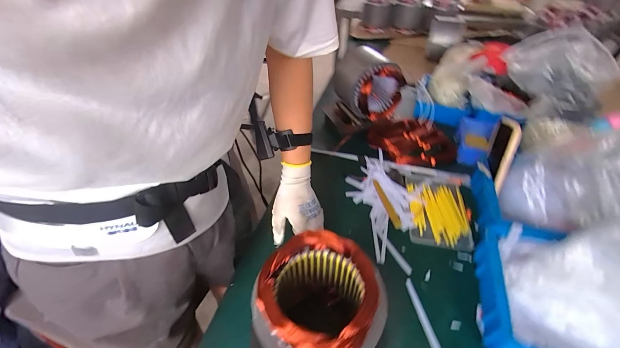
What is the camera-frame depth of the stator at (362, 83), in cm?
75.4
